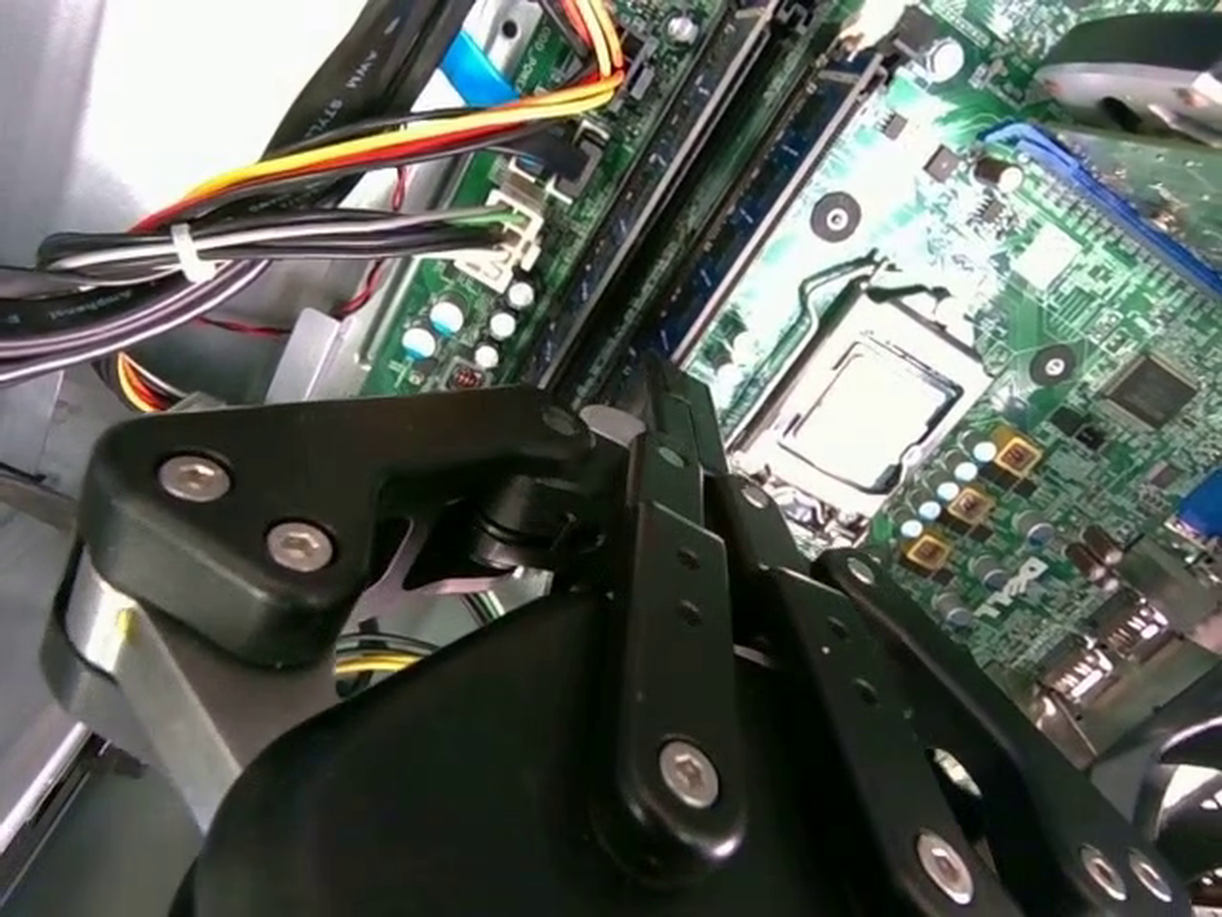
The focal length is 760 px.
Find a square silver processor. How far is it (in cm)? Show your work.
Position in the image: (888, 383)
Edges: (801, 490), (931, 325)
Apparent size = √((931 - 801)² + (490 - 325)²) = 210 px
True size ≈ 5.4 cm
Distance = focal length · true size / apparent size = 760 · 5.4 / 210 = 19.5 cm
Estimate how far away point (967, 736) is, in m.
0.10
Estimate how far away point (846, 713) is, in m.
0.08
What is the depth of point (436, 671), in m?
0.07
